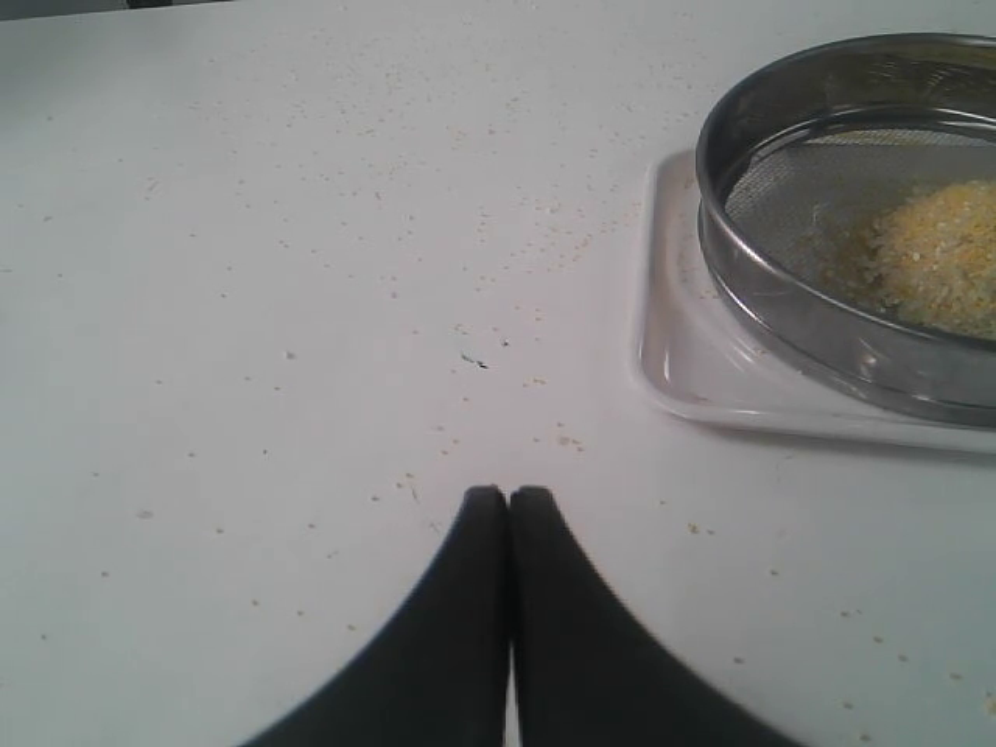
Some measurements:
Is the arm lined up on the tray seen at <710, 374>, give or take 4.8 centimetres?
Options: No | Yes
No
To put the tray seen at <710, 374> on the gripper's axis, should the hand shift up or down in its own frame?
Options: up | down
down
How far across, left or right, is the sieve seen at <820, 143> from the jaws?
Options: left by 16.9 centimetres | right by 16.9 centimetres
right by 16.9 centimetres
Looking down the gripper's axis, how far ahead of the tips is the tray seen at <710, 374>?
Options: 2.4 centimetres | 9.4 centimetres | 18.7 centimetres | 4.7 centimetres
18.7 centimetres
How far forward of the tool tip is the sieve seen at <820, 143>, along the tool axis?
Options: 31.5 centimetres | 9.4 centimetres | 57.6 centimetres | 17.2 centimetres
31.5 centimetres
